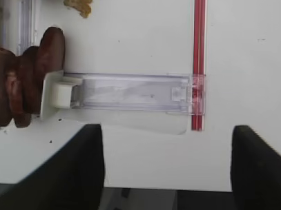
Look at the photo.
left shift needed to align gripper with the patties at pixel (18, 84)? yes
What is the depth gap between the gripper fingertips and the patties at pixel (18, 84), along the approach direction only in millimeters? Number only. 140
